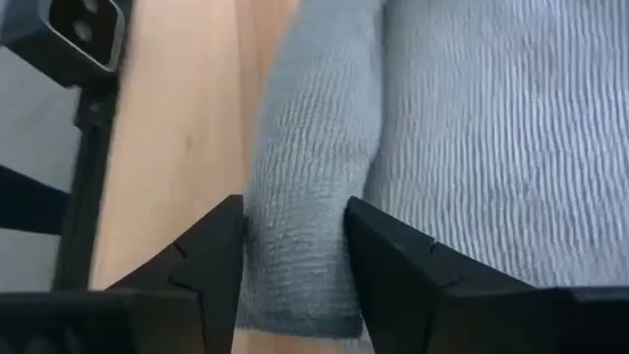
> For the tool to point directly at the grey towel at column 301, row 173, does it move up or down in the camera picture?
up
